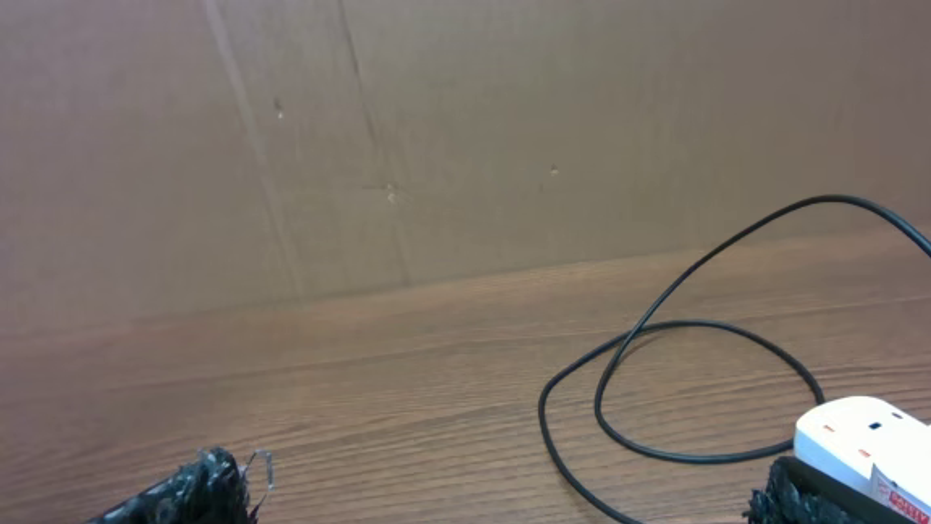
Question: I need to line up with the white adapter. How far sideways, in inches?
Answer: 7.4 in right

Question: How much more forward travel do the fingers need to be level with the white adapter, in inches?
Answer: 4.6 in

